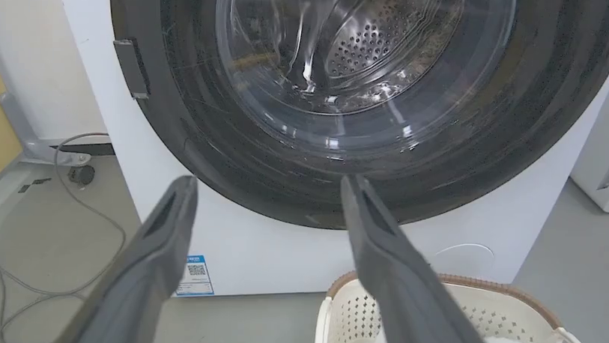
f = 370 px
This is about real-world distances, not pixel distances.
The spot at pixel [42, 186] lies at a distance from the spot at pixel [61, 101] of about 9.9 inches.
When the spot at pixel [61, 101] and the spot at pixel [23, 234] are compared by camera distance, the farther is the spot at pixel [61, 101].
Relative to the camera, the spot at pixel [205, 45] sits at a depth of 15.2 inches.
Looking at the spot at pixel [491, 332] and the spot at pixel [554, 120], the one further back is the spot at pixel [491, 332].
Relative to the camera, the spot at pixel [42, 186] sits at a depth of 38.6 inches.
